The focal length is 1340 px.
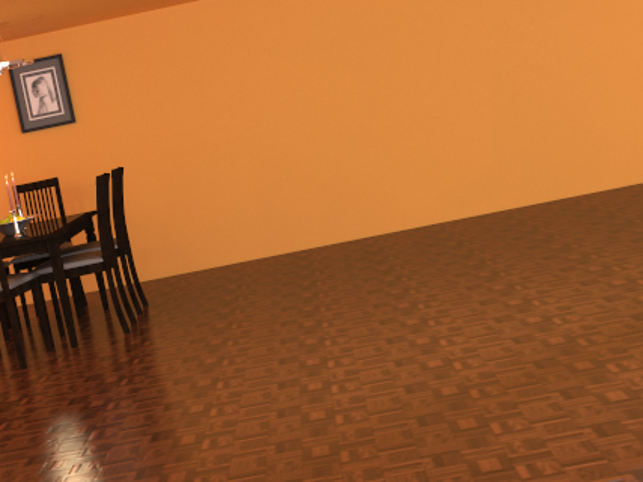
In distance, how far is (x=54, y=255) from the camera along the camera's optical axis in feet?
21.2

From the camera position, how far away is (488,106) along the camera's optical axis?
8626mm

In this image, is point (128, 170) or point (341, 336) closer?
point (341, 336)

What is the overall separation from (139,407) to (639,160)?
4797mm

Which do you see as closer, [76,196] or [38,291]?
[38,291]

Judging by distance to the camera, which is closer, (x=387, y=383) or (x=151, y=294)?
(x=387, y=383)

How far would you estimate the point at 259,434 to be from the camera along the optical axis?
415 centimetres

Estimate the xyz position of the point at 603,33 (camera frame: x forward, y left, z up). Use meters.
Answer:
(8.59, -1.78, 1.32)

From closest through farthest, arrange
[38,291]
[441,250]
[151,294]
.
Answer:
[38,291] → [441,250] → [151,294]

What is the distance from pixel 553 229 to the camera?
7379mm

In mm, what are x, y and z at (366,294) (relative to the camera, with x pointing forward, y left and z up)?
(6422, -211, -253)

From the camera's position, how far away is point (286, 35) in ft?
28.0

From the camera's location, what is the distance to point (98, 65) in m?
8.53

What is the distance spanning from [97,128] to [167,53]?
0.67 m

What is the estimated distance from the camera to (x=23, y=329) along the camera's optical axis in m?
7.55

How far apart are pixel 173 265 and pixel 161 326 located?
204cm

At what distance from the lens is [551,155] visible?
8.67 meters

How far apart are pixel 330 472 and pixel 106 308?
4247 mm

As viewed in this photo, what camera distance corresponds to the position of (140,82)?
28.1ft

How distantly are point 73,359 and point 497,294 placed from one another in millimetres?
1979

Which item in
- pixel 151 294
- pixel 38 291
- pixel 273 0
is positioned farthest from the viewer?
pixel 273 0

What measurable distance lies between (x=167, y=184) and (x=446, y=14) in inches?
82.4

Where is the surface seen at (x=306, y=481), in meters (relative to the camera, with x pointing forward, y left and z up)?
(3.57, 0.04, -0.63)
